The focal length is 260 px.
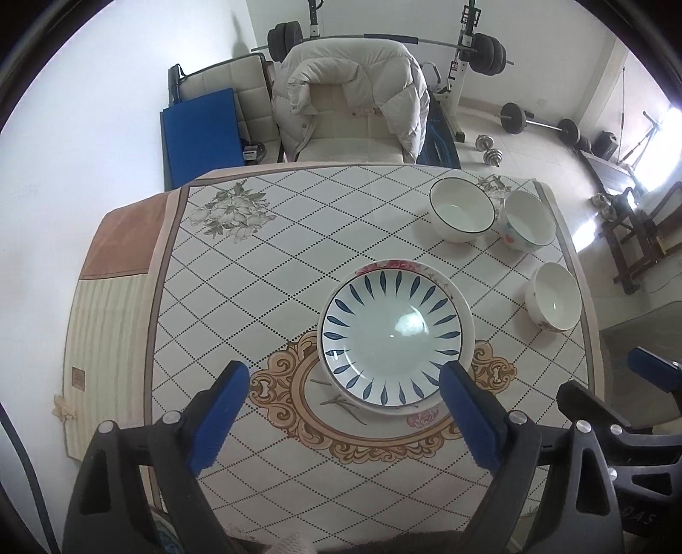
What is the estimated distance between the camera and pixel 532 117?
61.49 inches

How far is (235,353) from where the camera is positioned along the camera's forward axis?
0.358 meters

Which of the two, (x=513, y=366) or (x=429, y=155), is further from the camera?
(x=429, y=155)

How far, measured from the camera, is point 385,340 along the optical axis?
335 millimetres

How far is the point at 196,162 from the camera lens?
2.533 feet

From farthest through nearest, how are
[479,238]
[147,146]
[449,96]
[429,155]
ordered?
[449,96] > [429,155] > [147,146] > [479,238]

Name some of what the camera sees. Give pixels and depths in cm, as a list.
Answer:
- white puffy jacket (354, 81): 68.7 cm
- plain white bowl (553, 296): 35.3 cm
- table (264, 273): 40.1 cm
- dark-rimmed white bowl (461, 210): 41.7 cm
- blue mat (200, 128): 72.6 cm
- rose-patterned plate (463, 307): 31.9 cm

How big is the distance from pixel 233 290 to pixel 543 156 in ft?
7.879

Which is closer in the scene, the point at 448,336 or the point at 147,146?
the point at 448,336

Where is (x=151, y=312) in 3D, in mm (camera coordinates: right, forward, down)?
(-355, 389, 41)

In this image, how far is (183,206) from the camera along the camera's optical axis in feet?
1.542

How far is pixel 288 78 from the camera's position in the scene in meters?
0.667

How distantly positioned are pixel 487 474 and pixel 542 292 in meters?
0.311

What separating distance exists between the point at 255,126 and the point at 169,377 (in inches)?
38.87

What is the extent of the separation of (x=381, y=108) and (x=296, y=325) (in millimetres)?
829

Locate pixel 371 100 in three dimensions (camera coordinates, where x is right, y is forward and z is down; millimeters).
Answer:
(101, 757, -679)

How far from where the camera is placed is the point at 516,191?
36.5 cm

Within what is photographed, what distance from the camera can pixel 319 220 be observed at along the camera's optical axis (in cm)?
43.1
